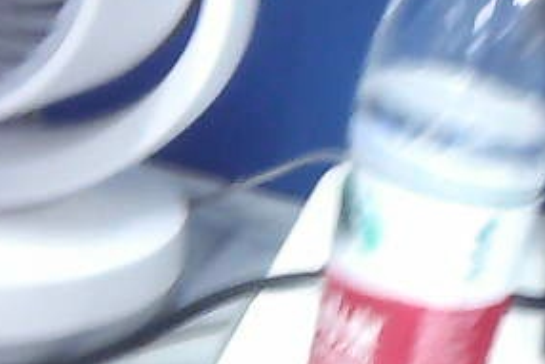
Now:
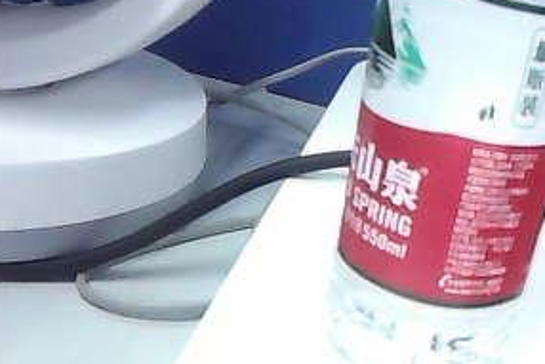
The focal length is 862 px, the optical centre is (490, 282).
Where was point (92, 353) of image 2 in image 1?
out of view
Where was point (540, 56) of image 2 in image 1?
[483, 231]
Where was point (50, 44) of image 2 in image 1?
[42, 167]
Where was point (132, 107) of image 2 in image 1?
[115, 222]
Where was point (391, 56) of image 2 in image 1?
[355, 225]
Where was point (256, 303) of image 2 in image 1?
out of view
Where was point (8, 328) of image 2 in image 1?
out of view
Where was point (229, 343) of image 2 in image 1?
out of view
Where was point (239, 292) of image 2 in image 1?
out of view
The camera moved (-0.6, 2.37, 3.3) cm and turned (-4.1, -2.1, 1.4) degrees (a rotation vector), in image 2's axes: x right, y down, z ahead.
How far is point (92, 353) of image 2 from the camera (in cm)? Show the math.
Same point in image 1: out of view, so can't triangulate
Depth by eye: about 32.5 cm
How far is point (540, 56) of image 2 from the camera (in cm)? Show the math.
Same point in image 1: (483, 231)
Lens distortion: small
Corrected for the turn = (483, 231) rotated by (4.1, 2.1, -1.4) degrees = (513, 169)
Parallax in y = 169 - 56 = 113 px
Pixels from centre = 169 - 282 = -113 px
Depth = (focal length * move down - pixels from centre * move ahead) / parallax = (862 * 2.37 - (-113) * 3.3) / 113 = (2042.94 - (-372.9)) / 113 = 2415.84 / 113 = 21.4 cm
